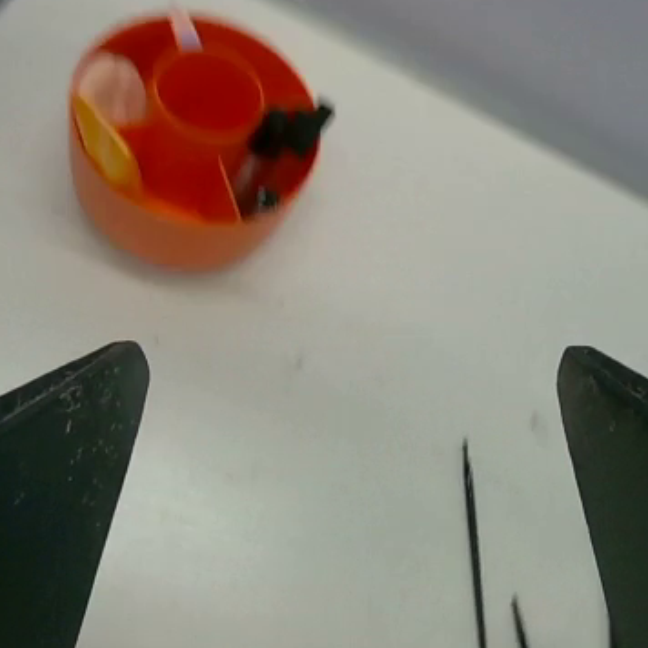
**Question:** I need to center on the black-capped stick at pixel (468, 477). Shift left or right? Return JSON.
**Answer:** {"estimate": "right"}

**Question:** Find the distance between the black-capped stick at pixel (468, 477) and the camera. Measure in cm. Return JSON.
**Answer:** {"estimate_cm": 47.2}

